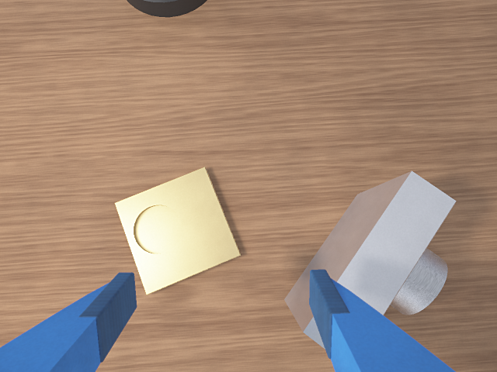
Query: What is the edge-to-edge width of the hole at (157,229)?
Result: 3.6 cm
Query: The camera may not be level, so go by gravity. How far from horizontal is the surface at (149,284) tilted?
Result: 0°
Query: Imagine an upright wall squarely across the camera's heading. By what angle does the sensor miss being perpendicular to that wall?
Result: 10°
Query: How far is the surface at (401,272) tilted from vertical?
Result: 90°
